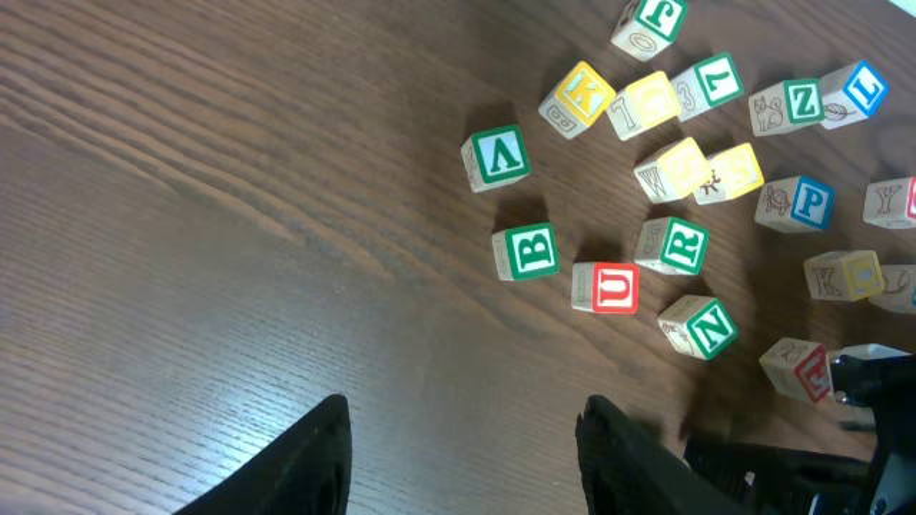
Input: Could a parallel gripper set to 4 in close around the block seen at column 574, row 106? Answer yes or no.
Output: yes
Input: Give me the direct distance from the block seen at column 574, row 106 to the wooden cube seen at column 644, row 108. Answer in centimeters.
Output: approx. 4.6 cm
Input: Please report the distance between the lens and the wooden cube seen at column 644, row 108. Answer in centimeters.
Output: approx. 28.7 cm
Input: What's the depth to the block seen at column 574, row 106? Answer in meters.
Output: approx. 0.279 m
